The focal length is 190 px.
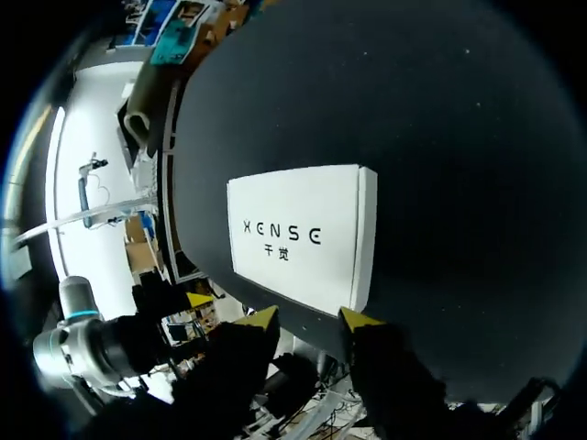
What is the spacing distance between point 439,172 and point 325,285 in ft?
0.50

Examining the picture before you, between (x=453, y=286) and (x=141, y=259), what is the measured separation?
1.90 metres

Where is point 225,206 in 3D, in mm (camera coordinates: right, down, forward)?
(-158, -53, 352)

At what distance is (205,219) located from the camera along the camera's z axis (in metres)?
0.42

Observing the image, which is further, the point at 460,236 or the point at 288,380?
the point at 288,380

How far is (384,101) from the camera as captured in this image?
0.479ft

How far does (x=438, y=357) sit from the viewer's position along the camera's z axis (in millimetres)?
151

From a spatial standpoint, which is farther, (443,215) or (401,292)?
(401,292)

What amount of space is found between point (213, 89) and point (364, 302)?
539 mm

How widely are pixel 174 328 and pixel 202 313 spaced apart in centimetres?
171.4

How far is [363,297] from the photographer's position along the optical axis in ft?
0.59

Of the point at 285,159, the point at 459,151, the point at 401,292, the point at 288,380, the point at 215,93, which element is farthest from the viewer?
the point at 288,380

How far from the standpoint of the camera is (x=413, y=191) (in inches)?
6.04

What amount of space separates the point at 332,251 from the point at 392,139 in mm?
121

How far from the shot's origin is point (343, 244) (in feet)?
0.53

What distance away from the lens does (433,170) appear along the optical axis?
0.14 meters

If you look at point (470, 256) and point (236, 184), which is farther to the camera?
point (236, 184)

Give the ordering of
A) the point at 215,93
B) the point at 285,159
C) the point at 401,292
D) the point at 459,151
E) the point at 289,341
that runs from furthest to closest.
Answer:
the point at 289,341, the point at 215,93, the point at 285,159, the point at 401,292, the point at 459,151

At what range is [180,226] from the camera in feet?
1.94

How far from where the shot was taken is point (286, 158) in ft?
0.77

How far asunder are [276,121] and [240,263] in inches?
8.32

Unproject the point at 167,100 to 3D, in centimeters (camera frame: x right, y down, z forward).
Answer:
(-136.2, -131.7, 116.8)

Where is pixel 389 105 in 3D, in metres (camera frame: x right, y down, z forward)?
(0.082, -0.126, 0.145)
